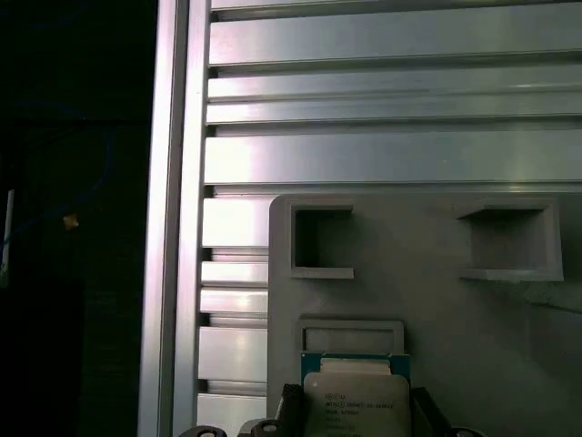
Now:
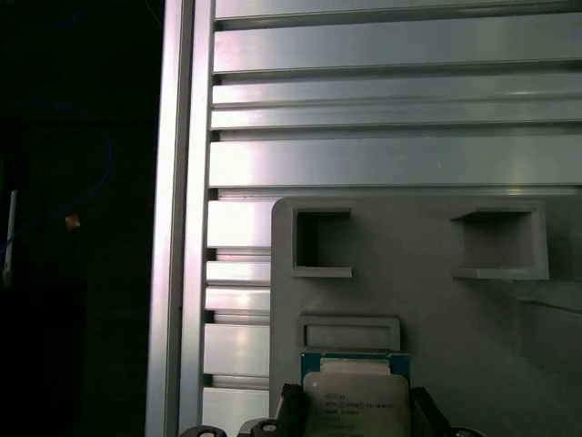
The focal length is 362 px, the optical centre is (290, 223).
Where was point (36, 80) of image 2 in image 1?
[34, 79]
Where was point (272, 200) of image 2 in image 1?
[270, 198]
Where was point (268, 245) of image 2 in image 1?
[266, 244]
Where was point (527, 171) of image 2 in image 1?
[536, 167]
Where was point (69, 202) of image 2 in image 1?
[67, 202]
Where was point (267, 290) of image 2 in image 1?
[265, 292]
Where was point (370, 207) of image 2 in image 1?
[372, 204]
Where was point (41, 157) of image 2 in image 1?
[39, 157]
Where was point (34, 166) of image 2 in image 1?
[32, 165]
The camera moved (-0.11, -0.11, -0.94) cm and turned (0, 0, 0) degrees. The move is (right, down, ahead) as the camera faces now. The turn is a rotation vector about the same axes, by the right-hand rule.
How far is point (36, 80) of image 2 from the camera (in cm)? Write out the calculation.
In image 1: (34, 79)
Lens distortion: small
Corrected for the turn = (34, 79) rotated by (0, 0, 0) degrees = (34, 79)
Parallax in x = 34 - 36 = -2 px, too small to triangulate
Depth ≈ 121.9 cm
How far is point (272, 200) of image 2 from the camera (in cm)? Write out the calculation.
In image 1: (270, 198)
Lens distortion: small
Corrected for the turn = (270, 198) rotated by (0, 0, 0) degrees = (270, 198)
Parallax in x = 270 - 272 = -2 px, too small to triangulate
Depth ≈ 23.7 cm
